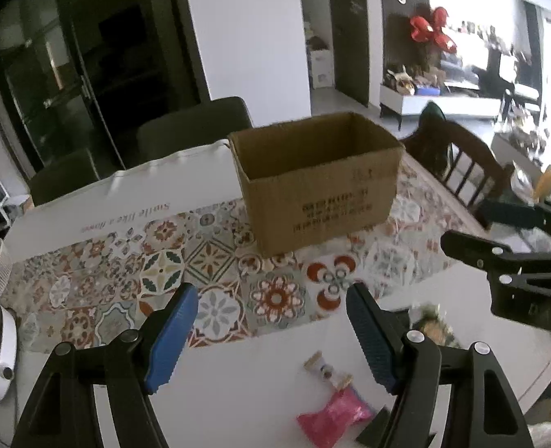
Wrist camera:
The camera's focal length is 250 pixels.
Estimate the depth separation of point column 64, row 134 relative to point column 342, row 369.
926 millimeters.
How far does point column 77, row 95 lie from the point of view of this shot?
1047 millimeters.
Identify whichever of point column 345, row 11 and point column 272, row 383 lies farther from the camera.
Point column 345, row 11.
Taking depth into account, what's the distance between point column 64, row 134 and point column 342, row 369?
1943 millimeters.
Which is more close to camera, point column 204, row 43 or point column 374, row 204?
Point column 374, row 204.
